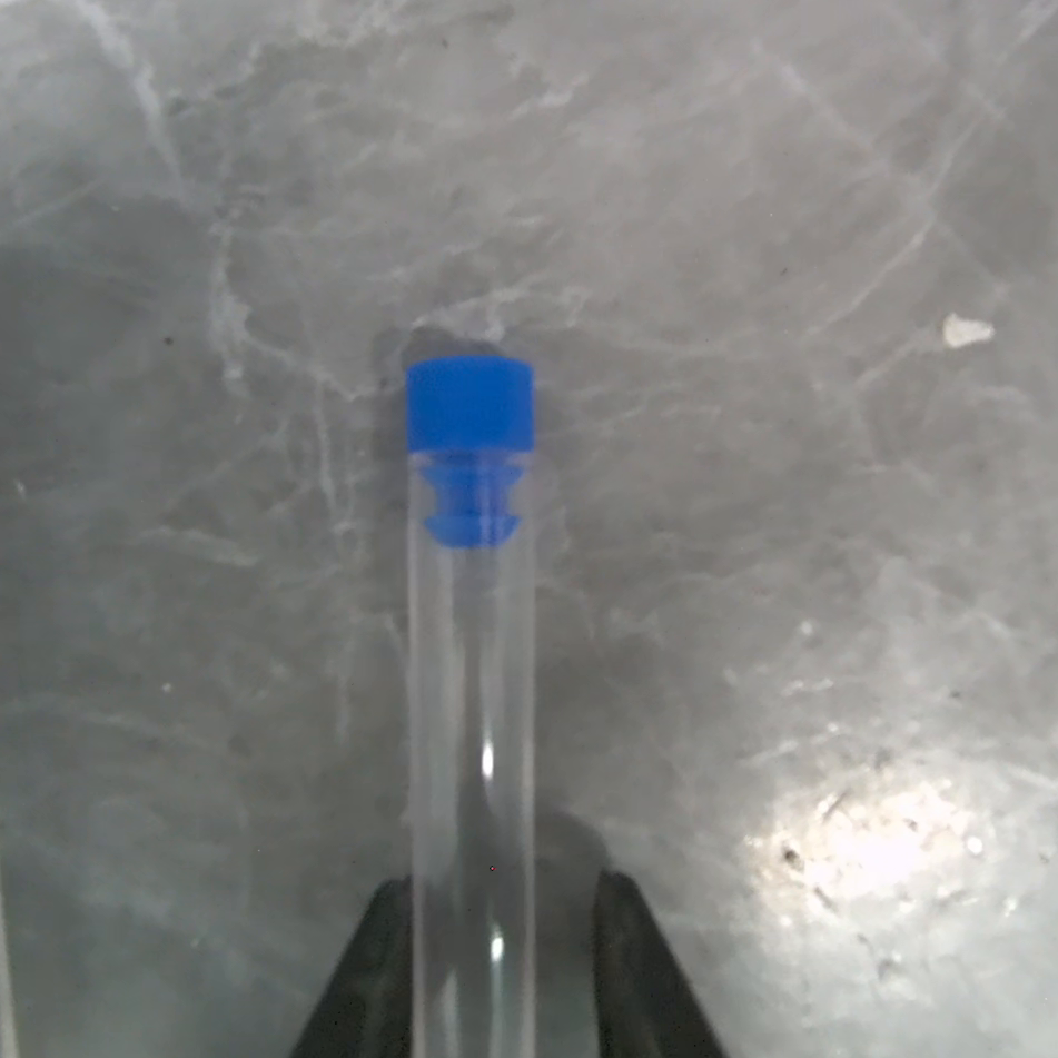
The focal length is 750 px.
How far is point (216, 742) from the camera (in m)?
0.10
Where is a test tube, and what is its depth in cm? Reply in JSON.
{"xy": [474, 403], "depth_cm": 8.6}
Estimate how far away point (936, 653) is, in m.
0.09
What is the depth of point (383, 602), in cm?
9.7
